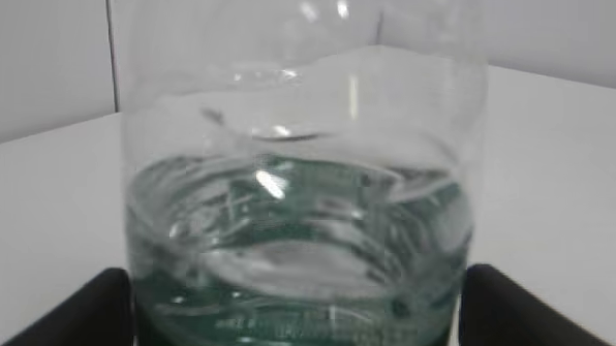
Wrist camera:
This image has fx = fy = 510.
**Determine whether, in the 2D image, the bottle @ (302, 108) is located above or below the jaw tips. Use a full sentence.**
In the 2D image, the bottle @ (302, 108) is above the jaw tips.

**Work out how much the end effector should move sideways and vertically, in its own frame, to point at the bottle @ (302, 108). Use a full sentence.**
To line the gripper up with the bottle @ (302, 108) in its own frame, it should move 0.009m to the right and 0.041m down.

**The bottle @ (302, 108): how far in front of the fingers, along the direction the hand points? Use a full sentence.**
The axial distance from the jaws to the bottle @ (302, 108) is 0.309m.

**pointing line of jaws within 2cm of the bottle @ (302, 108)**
No.

